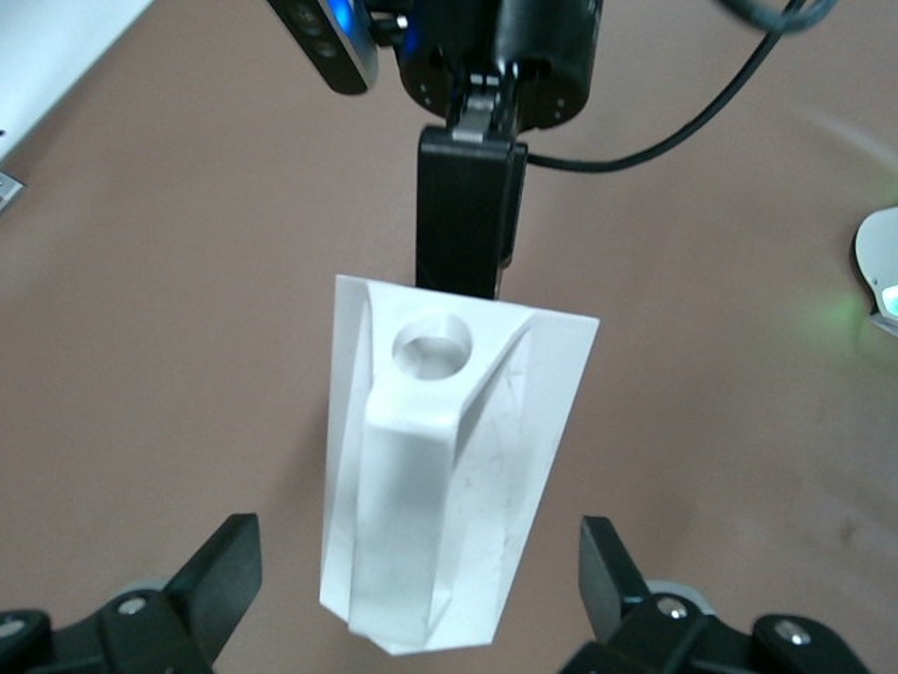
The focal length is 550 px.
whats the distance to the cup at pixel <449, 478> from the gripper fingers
23 mm, roughly.
